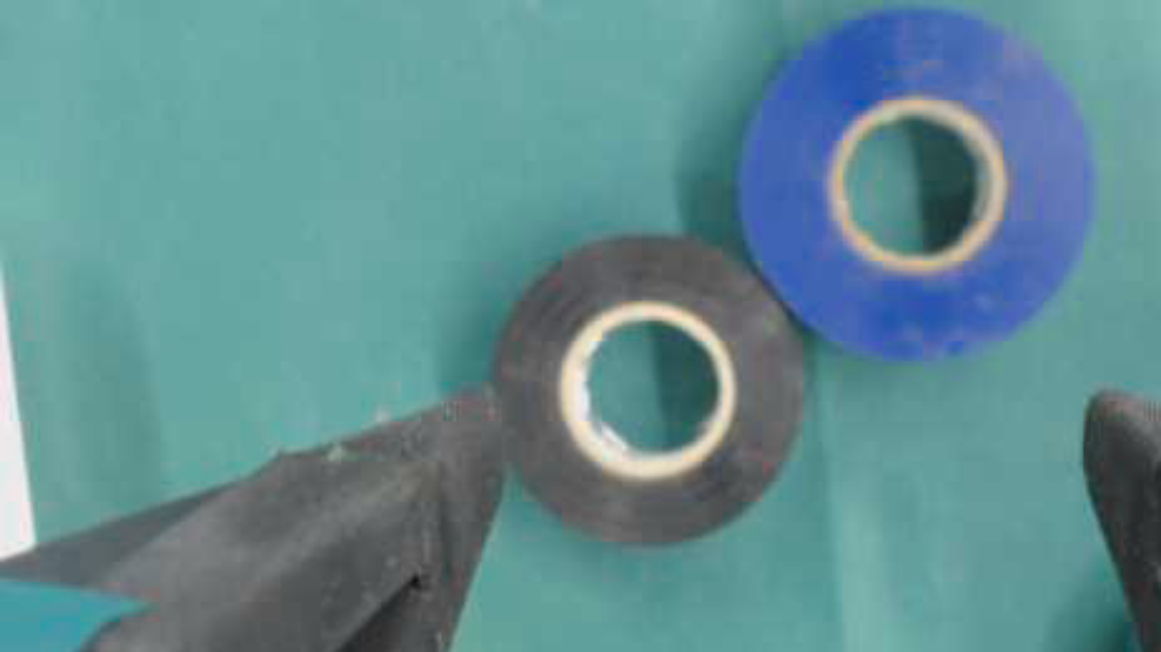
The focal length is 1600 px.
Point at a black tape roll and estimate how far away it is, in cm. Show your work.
Location: (628, 495)
Opposite edges: (649, 236), (649, 542)
Apparent size = 542 − 236 = 306 px
Actual size ≈ 6.6 cm
Depth = focal length × actual size / apparent size = 1600 × 6.6 / 306 = 34.5 cm
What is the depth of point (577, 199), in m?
0.36
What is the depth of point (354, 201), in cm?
35.8
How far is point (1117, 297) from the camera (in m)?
0.36
